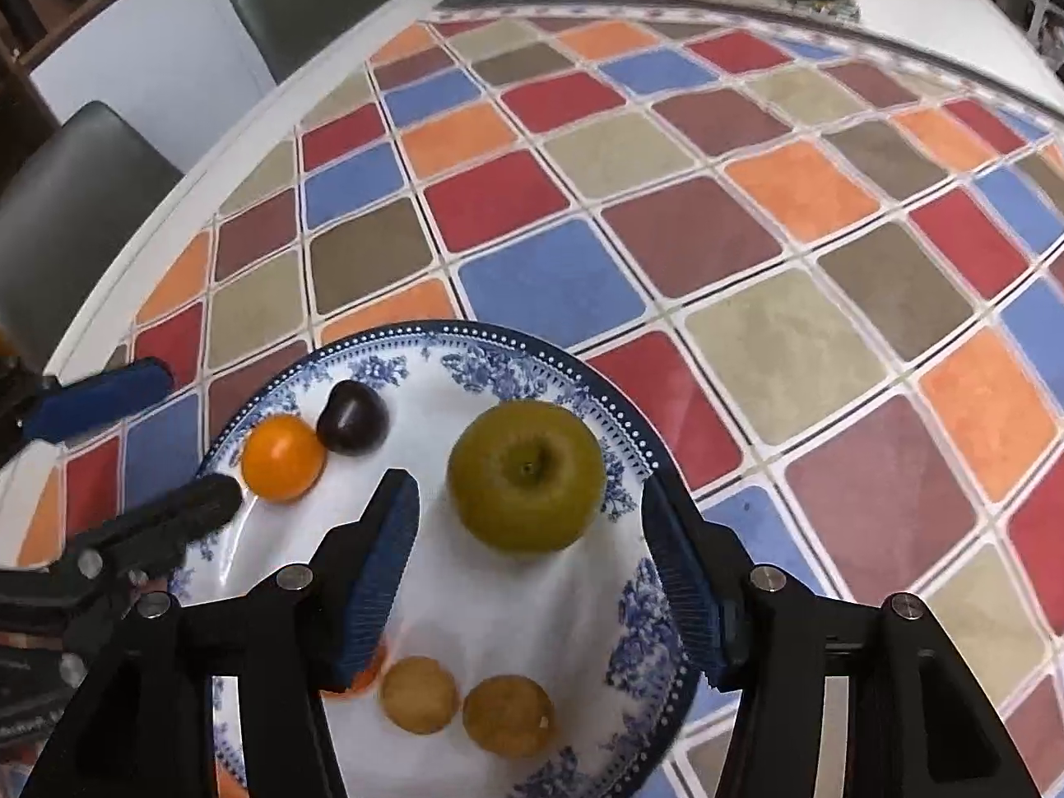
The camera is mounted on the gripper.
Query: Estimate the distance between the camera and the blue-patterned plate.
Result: 20.7 centimetres.
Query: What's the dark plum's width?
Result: 2.7 centimetres.
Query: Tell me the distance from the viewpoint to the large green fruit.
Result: 13.7 centimetres.
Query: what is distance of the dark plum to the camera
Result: 18.3 centimetres.
